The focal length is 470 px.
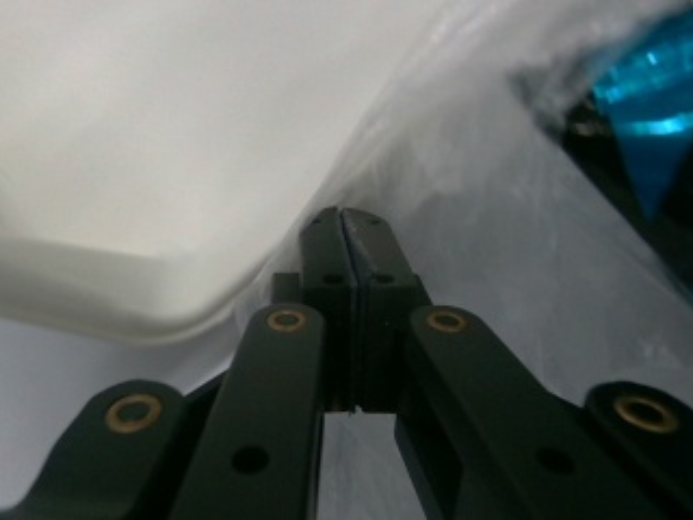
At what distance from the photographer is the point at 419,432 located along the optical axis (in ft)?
0.250

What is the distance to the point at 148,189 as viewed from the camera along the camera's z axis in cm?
13.5

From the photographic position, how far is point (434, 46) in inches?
5.26

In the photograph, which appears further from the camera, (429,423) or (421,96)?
(421,96)

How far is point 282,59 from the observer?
141 millimetres

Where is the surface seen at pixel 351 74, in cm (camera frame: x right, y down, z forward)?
(0.1, -5.5, 14.0)

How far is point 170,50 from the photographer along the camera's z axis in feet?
0.467

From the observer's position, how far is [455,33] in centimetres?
13.4

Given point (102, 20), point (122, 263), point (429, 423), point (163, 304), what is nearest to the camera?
point (429, 423)

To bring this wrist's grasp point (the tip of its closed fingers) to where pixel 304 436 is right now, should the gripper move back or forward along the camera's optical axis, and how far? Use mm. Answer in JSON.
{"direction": "back", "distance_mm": 54}

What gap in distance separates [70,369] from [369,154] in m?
0.103

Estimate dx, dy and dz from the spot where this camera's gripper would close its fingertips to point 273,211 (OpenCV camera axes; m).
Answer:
(-0.017, -0.009, 0.026)

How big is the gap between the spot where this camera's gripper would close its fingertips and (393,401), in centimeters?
3.9

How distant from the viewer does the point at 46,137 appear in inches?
5.46

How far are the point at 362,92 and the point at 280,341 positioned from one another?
0.296ft

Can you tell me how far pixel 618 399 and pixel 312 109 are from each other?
0.107 metres

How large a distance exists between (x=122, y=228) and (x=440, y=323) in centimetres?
10.0

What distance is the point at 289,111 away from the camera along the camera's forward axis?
0.138 metres

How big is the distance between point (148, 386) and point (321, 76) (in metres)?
0.107

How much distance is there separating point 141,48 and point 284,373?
0.127 metres

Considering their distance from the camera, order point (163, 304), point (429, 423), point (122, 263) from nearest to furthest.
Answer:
1. point (429, 423)
2. point (163, 304)
3. point (122, 263)

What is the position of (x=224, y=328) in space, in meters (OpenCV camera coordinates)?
(-0.034, 0.019, 0.128)

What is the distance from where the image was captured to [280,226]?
130mm

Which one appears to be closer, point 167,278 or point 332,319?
point 332,319

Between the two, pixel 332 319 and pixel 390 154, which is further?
pixel 390 154

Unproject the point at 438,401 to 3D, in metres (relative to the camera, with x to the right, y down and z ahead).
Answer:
(0.012, 0.019, 0.065)

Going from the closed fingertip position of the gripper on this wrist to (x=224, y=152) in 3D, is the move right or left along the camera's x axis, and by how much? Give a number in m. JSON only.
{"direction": "left", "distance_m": 0.032}
